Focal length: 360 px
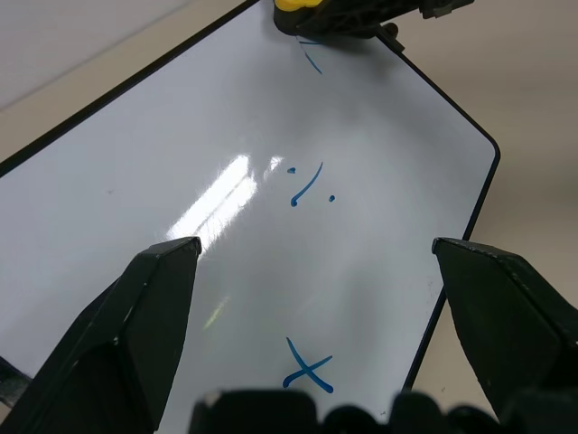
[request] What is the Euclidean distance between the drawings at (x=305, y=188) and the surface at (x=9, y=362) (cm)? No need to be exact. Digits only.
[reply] 14
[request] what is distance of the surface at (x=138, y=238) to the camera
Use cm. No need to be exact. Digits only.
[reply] 15
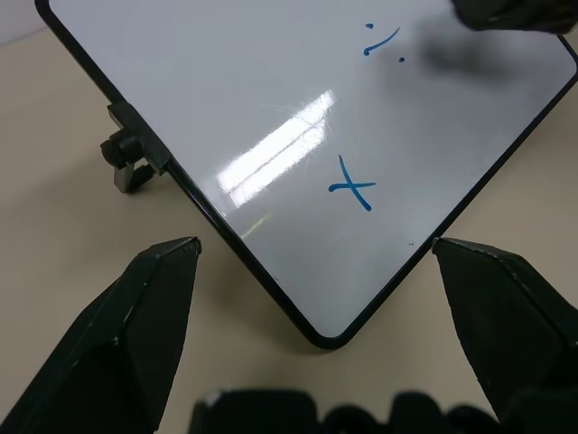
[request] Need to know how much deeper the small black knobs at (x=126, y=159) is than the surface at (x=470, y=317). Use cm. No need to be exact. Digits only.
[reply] 6
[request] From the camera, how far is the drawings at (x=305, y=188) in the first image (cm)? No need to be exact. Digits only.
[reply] 19
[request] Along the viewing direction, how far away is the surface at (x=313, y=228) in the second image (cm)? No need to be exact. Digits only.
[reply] 16
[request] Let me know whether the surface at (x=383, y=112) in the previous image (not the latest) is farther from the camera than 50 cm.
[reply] no
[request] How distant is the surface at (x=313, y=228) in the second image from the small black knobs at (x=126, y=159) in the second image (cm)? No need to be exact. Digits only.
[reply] 8
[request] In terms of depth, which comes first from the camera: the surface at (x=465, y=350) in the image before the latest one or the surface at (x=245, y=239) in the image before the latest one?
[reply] surface at (x=465, y=350) in the image before the latest one
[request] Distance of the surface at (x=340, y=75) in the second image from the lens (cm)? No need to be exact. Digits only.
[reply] 19
